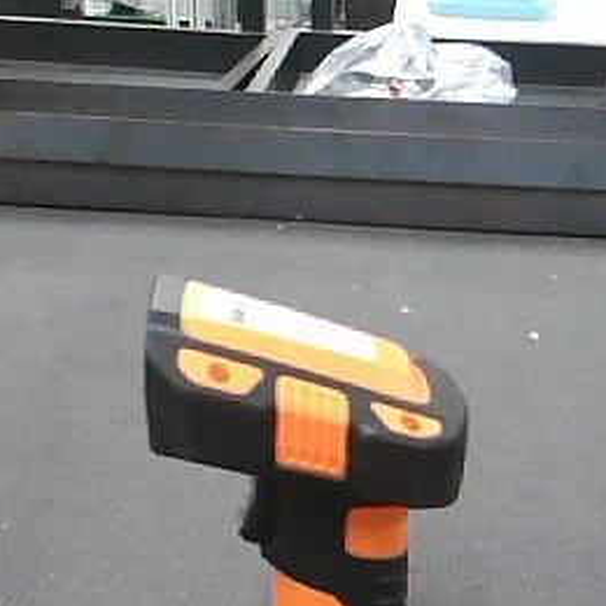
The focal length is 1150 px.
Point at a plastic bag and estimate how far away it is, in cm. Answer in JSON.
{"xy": [388, 64], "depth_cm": 164.7}
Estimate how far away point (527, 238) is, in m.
0.948
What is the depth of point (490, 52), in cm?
170.6
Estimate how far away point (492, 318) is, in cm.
80.2
